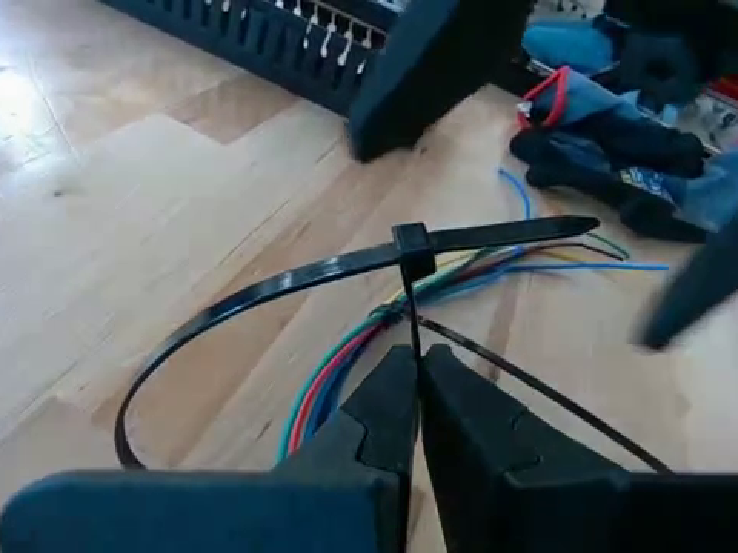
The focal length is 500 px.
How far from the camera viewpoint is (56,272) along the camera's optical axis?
0.178 m

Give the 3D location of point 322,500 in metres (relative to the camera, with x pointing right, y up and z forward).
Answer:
(-0.003, -0.016, 0.034)

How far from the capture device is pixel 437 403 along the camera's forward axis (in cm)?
8.3

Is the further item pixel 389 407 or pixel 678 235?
pixel 678 235

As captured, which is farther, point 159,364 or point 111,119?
point 111,119

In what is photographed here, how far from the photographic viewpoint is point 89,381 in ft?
0.505

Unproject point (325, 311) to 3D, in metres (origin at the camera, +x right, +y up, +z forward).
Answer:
(-0.018, -0.015, 0.209)

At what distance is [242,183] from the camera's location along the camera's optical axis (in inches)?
9.99

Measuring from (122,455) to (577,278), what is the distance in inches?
10.01

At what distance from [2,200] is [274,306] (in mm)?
115

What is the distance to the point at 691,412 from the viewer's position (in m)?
0.242

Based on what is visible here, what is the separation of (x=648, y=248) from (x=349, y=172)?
0.740ft

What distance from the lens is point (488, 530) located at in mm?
61

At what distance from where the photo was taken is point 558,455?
0.198 ft

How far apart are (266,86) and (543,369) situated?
25.4cm

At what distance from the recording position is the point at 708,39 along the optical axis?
0.114 meters

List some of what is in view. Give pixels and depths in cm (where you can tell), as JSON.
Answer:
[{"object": "desk", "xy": [56, 231], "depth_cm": 19.2}, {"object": "cables", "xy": [332, 377]}, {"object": "zip tie", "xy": [332, 275]}]

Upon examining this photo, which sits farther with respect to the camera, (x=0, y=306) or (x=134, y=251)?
(x=134, y=251)
